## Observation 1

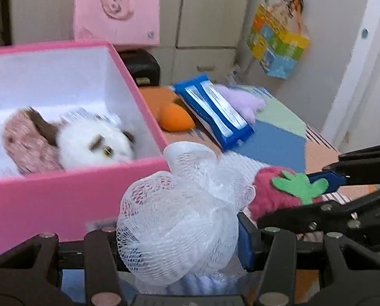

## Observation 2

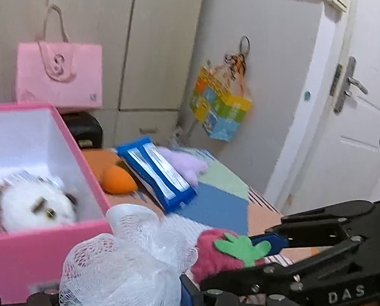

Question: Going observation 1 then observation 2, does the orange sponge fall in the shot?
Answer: yes

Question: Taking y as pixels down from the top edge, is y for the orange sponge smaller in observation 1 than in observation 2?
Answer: yes

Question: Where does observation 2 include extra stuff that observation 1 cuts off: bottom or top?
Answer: top

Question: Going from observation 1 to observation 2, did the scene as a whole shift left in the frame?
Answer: yes

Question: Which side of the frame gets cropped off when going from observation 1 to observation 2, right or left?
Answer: left

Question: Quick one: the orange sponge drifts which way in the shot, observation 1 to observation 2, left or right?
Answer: left

